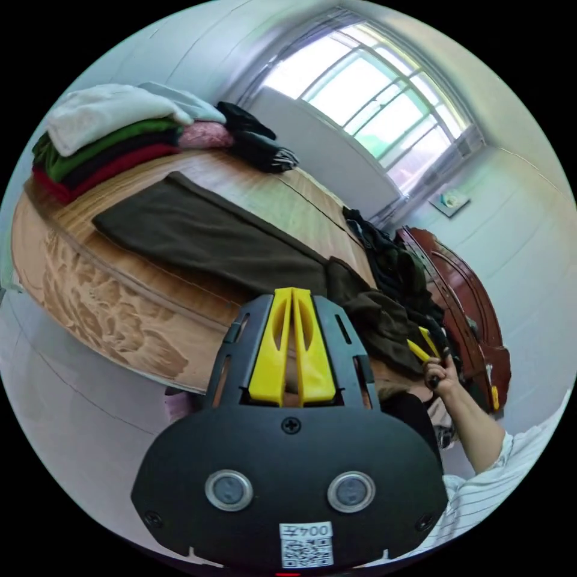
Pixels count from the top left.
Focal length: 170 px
[request] i need the depth for the point at (244, 273)
Answer in millimetres. Number only.
[reply] 294
[request] Is the distance from the camera to the point at (380, 208) smaller than the distance from the camera to the point at (208, 220)? Return a boolean.
[reply] false
[request] please estimate depth for the point at (213, 248)
Answer in millimetres. Number only.
[reply] 279
[request] Now find how far the point at (240, 267) is from the point at (213, 248). Answer in millimetres. Number only.
[reply] 60
[request] distance from camera to the point at (246, 262) (millimetres)? Number only.
[reply] 311
[request] Measure how far the point at (241, 297) and the point at (246, 262) are from each other. Answer in millimetres. Number only.
[reply] 78
